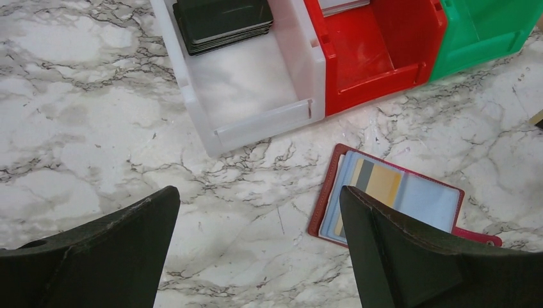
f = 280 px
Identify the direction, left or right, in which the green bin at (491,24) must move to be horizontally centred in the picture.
Left.
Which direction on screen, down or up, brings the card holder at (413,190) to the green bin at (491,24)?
Up.
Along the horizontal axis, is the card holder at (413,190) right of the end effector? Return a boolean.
True
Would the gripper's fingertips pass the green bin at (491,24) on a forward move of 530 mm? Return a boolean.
True
